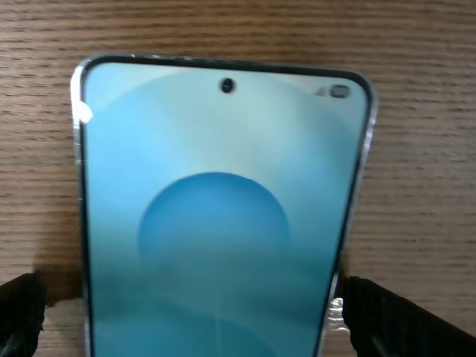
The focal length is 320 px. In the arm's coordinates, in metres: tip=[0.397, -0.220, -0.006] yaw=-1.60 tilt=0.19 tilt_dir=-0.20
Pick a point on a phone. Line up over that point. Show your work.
Phone: at (222, 143)
Spot straight below the gripper: (196, 293)
Offset right in the image ≈ 0.006 m
Offset up in the image ≈ 0.045 m
Image right, in the arm's axes = (cos(yaw), sin(yaw)) = (cos(-1.60), sin(-1.60)) = (-0.029, -1.000)
Image up, in the arm's axes = (-sin(yaw), cos(yaw)) = (1.000, -0.029)
Move = offset right × image right + offset up × image up = 0.006 × (-0.029, -1.000) + 0.045 × (1.000, -0.029) = (0.045, -0.007) m
Goal = tip + move = (0.397, -0.220) + (0.045, -0.007) = (0.442, -0.227) m
Distance to move = √(0.045² + (-0.007)²) = 0.046 m
Lined up before moving (within 0.02 m)? 0.046 ≥ 0.02, so no
